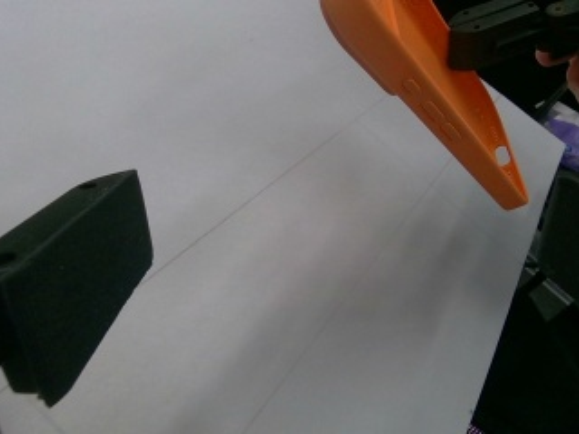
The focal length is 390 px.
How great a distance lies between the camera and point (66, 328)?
0.216 ft

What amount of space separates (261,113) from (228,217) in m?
0.108

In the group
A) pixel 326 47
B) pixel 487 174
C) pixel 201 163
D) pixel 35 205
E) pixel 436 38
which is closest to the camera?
pixel 487 174

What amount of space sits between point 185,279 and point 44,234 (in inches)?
6.63

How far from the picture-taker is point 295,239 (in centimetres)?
26.8

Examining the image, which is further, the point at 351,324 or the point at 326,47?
the point at 326,47

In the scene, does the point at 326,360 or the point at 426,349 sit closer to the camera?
the point at 326,360

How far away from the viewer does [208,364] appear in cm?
20.8

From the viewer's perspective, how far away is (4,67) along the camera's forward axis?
262mm

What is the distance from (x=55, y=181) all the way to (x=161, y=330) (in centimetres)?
10.6

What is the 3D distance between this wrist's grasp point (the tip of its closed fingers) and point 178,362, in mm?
142

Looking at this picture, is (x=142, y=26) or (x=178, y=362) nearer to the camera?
(x=178, y=362)

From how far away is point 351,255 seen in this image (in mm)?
278

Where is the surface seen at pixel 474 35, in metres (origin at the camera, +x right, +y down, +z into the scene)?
(0.087, -0.085, 0.176)

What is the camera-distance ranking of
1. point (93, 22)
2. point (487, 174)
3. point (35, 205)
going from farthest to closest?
point (93, 22) → point (35, 205) → point (487, 174)

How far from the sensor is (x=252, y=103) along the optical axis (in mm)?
325

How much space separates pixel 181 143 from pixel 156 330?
13.0 cm

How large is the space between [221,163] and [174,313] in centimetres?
11.2

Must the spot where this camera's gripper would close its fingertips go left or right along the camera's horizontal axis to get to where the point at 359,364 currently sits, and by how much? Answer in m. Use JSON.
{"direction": "right", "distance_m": 0.030}

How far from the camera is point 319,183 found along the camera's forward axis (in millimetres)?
303

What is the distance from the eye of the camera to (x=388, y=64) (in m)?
0.114

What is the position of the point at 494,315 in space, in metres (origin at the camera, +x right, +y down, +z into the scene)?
(0.160, 0.077, 0.294)

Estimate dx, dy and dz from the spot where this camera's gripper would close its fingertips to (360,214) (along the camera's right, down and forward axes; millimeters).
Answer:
(43, 2, 195)

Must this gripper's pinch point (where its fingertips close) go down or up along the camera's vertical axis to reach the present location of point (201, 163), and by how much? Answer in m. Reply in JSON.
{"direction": "up", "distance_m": 0.032}

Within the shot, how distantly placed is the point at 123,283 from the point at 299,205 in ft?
0.683

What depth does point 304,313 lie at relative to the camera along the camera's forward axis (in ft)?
0.790

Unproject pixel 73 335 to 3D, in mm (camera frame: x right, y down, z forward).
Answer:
(-36, 20, 68)
